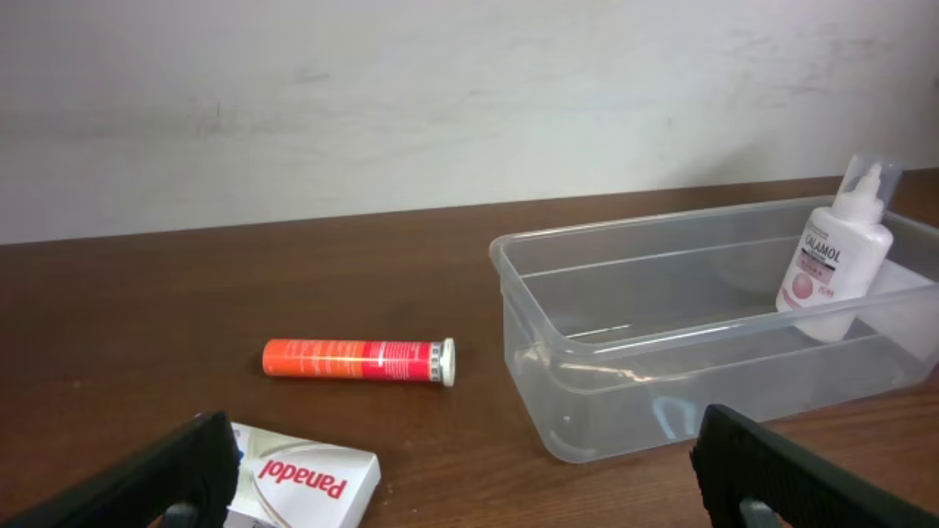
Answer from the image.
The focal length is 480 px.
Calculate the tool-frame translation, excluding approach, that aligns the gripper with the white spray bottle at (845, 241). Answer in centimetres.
Go 28.3 cm to the right and 6.8 cm down.

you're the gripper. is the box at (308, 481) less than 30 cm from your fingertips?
yes

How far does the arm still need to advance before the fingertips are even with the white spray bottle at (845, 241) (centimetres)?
Looks like 25.8 cm.

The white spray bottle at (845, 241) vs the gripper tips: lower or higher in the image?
The white spray bottle at (845, 241) is higher in the image.

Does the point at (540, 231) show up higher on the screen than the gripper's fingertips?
Yes.

